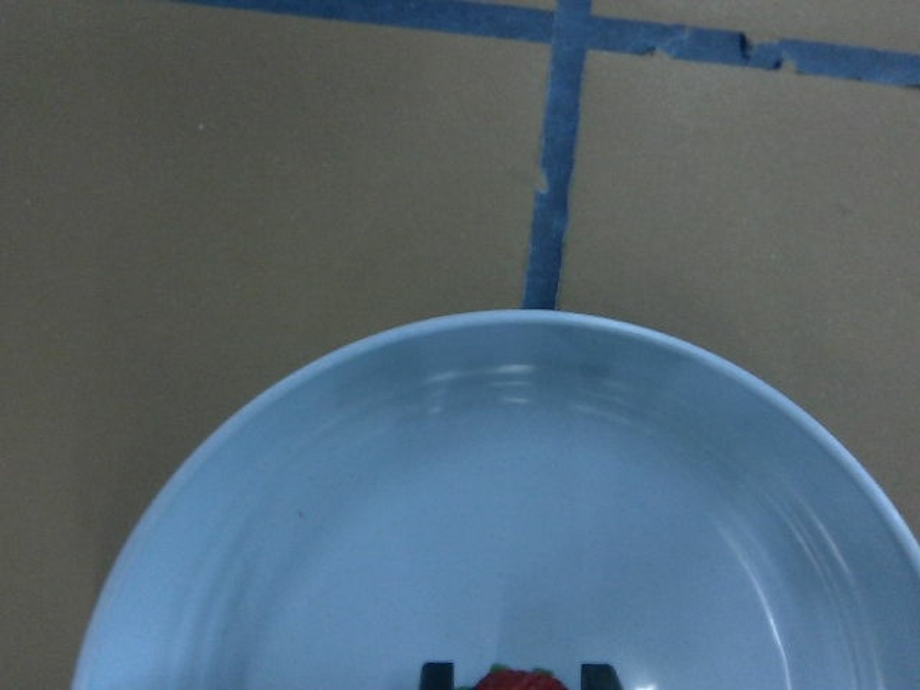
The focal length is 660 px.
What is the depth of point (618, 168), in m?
0.179
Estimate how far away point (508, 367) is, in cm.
16.3
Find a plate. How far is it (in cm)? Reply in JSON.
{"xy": [505, 489], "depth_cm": 17.0}
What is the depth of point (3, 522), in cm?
17.2
